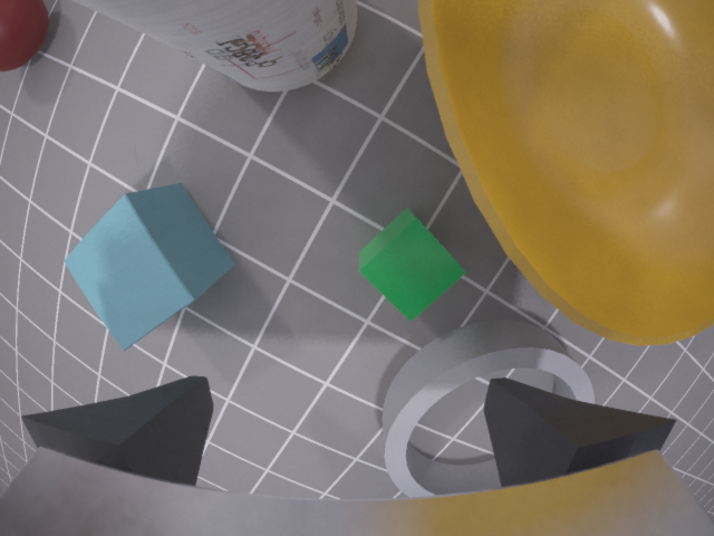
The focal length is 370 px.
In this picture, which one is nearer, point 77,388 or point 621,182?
point 621,182

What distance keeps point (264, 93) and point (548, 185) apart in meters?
0.106

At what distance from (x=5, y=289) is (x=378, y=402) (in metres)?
0.219

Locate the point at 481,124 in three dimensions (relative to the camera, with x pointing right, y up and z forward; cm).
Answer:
(3.8, 4.3, 10.2)

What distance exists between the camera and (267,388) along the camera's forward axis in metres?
0.153

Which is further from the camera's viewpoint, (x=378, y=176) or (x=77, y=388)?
(x=77, y=388)

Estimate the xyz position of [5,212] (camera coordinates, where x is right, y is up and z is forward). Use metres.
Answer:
(-0.187, 0.029, 0.131)

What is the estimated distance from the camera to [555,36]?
105 millimetres

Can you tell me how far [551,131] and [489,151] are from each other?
0.122ft

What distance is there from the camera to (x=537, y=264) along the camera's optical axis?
0.300 feet

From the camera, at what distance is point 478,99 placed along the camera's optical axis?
0.101 m

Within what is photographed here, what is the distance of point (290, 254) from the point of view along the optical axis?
13.5 centimetres

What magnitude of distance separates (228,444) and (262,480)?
0.030 metres

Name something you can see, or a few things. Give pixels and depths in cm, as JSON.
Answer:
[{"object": "bowl", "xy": [588, 150], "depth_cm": 11.7}, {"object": "ball", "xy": [22, 32], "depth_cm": 8.4}, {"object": "cube", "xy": [408, 265], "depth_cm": 11.1}]

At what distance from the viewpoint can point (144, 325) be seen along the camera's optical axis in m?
0.103

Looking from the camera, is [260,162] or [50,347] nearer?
[260,162]

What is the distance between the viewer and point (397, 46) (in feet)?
0.369

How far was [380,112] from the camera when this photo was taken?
0.393ft
